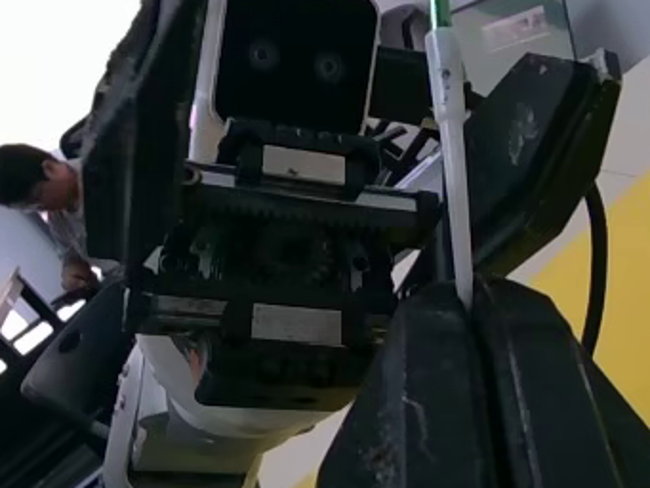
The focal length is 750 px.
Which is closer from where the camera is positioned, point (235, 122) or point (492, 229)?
point (492, 229)

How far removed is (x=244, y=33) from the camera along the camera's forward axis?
18.4 centimetres

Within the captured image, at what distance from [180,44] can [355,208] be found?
0.169 ft

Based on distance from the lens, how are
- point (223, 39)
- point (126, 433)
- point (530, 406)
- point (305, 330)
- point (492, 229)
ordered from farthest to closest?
point (126, 433)
point (223, 39)
point (305, 330)
point (492, 229)
point (530, 406)

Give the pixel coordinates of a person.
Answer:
(31, 178)

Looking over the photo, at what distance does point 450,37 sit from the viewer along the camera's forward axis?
11.7 centimetres

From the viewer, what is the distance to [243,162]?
158 millimetres

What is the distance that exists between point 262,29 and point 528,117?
3.50 inches

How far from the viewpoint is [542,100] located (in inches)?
4.50

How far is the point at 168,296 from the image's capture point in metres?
0.145

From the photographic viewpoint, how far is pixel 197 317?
0.147 metres

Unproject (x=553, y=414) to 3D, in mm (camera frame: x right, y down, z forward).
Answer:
(21, 15, 66)

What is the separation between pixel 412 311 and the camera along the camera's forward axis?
8.5 centimetres

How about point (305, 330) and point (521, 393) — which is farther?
point (305, 330)

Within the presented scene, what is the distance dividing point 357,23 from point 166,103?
0.071 m

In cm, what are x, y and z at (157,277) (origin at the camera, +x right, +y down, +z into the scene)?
(-3.2, 0.6, 14.8)

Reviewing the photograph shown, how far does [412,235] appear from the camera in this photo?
164 mm
